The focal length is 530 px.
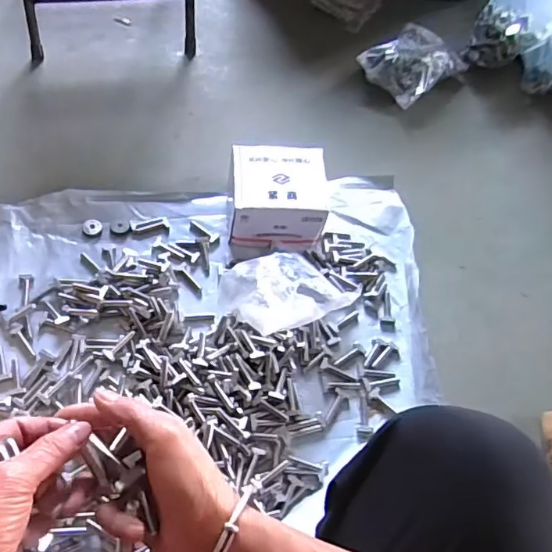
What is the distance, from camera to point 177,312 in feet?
2.542

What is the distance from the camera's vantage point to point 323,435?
0.711 m

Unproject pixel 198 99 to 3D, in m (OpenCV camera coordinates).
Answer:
(-0.155, -0.336, 1.044)

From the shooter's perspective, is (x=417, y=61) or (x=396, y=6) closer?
(x=417, y=61)

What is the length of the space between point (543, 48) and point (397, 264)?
590 millimetres

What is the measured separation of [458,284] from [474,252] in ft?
0.247

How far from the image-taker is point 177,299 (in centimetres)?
79.0

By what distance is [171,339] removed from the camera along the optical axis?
740 mm

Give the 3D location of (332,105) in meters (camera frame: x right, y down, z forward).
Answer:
(0.102, -0.325, 1.082)

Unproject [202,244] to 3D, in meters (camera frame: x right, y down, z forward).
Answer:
(-0.120, -0.049, 0.849)

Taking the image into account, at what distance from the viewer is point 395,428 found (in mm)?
364

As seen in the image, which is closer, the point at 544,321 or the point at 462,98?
the point at 544,321

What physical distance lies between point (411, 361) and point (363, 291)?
0.132 metres

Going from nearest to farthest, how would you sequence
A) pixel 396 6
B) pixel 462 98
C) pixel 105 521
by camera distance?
pixel 105 521
pixel 462 98
pixel 396 6

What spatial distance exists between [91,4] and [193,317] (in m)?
0.786

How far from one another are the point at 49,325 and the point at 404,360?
518 mm

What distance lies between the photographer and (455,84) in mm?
1168

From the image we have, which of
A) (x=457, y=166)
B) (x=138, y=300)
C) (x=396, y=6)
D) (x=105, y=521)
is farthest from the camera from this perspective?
(x=396, y=6)

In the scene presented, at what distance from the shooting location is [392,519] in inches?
12.96

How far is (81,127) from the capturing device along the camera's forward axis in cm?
95.8

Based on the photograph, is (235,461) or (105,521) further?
(235,461)

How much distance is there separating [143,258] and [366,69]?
1.934ft

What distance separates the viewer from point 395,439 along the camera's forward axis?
1.172ft
